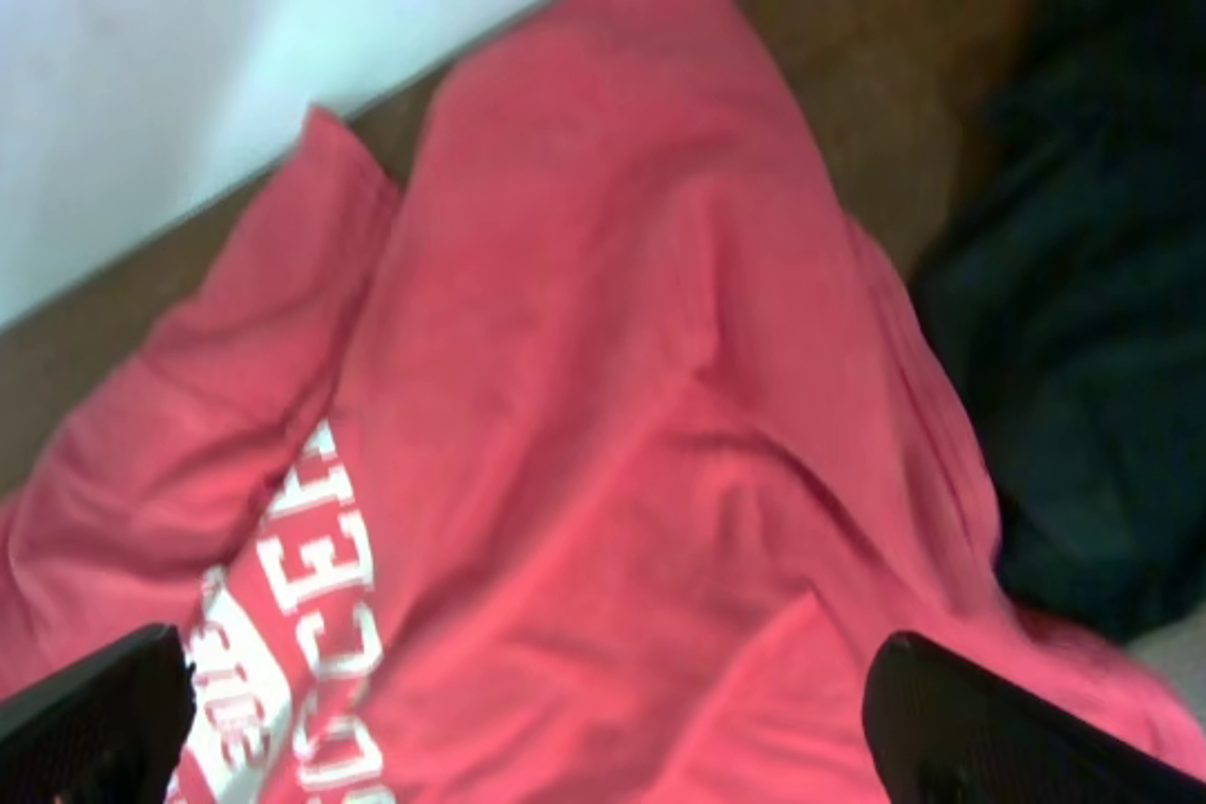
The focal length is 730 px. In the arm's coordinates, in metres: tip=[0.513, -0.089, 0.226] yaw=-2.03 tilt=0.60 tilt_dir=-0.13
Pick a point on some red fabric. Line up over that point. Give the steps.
Red fabric: pixel (635, 499)
Where the gripper would land: (643, 547)
Error right in the picture ≈ -0.003 m
Error up in the picture ≈ 0.021 m
Picture right, in the arm's axes = (cos(yaw), sin(yaw)) = (cos(-2.03), sin(-2.03)) = (-0.443, -0.896)
Picture up, in the arm's axes = (-sin(yaw), cos(yaw)) = (0.896, -0.443)
Move = error right × picture right + error up × picture up = -0.003 × (-0.443, -0.896) + 0.021 × (0.896, -0.443) = (0.020, -0.007) m
Goal = tip + move = (0.513, -0.089) + (0.020, -0.007) = (0.533, -0.096) m
Length of the move = √(0.020² + (-0.007)²) = 0.021 m
Already lined up (within 0.02 m)? 0.021 ≥ 0.02, so no
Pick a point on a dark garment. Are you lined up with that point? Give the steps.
Dark garment: pixel (1082, 280)
Where the gripper would land: (643, 547)
Error right in the picture ≈ 0.174 m
Error up in the picture ≈ 0.106 m
Picture right, in the arm's axes = (cos(yaw), sin(yaw)) = (cos(-2.03), sin(-2.03)) = (-0.443, -0.896)
Picture up, in the arm's axes = (-sin(yaw), cos(yaw)) = (0.896, -0.443)
Move = error right × picture right + error up × picture up = 0.174 × (-0.443, -0.896) + 0.106 × (0.896, -0.443) = (0.018, -0.203) m
Goal = tip + move = (0.513, -0.089) + (0.018, -0.203) = (0.531, -0.292) m
Length of the move = √(0.018² + (-0.203)²) = 0.204 m
Lined up (within 0.02 m)? 0.204 ≥ 0.02, so no
